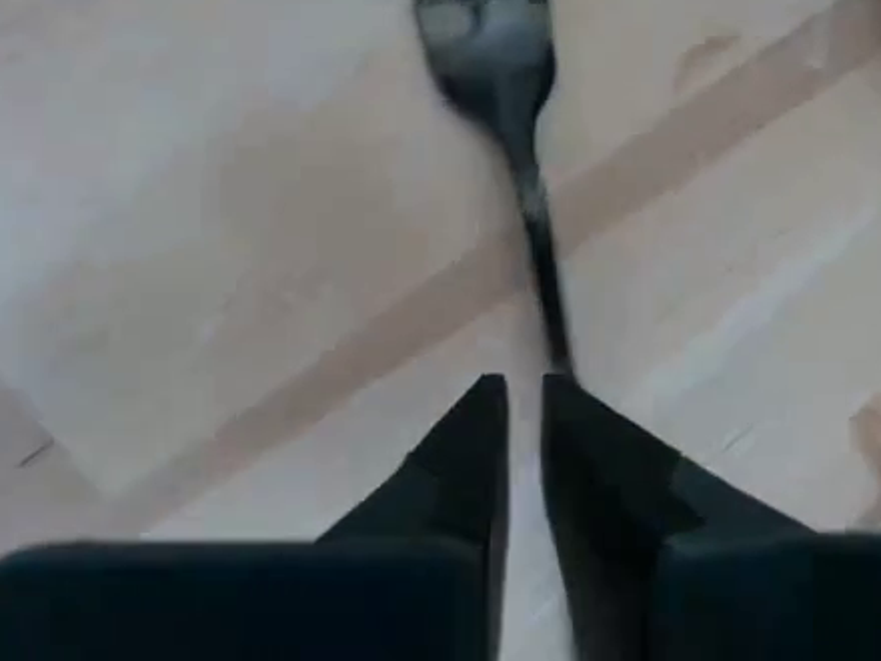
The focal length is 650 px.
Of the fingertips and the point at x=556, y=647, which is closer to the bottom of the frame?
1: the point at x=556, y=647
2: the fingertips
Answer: 1
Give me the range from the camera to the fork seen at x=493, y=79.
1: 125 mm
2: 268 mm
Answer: 1
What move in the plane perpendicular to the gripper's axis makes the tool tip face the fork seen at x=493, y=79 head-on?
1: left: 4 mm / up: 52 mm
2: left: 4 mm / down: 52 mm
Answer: 1
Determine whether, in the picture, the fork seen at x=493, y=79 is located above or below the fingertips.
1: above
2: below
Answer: 1
